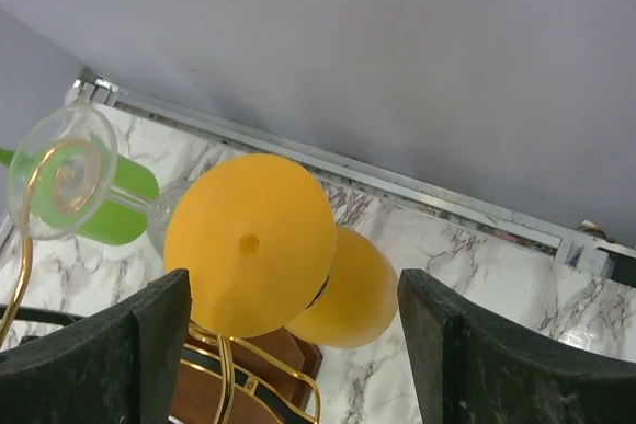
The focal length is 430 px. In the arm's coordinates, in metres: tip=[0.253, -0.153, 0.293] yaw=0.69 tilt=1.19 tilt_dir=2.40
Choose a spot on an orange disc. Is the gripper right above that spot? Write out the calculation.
Orange disc: at (252, 236)
Going straight down, the gripper lands at: (303, 281)
Offset right in the image ≈ -0.020 m
Offset up in the image ≈ 0.018 m
Image right, in the arm's axes = (cos(yaw), sin(yaw)) = (cos(0.69), sin(0.69)) = (0.771, 0.637)
Image up, in the arm's axes = (-sin(yaw), cos(yaw)) = (-0.637, 0.771)
Move = offset right × image right + offset up × image up = -0.020 × (0.771, 0.637) + 0.018 × (-0.637, 0.771) = (-0.027, 0.001) m
Target = tip + move = (0.253, -0.153) + (-0.027, 0.001) = (0.226, -0.152) m
Length of the move = √((-0.027)² + 0.001²) = 0.027 m
Lined up (within 0.02 m)? 0.027 ≥ 0.02, so no
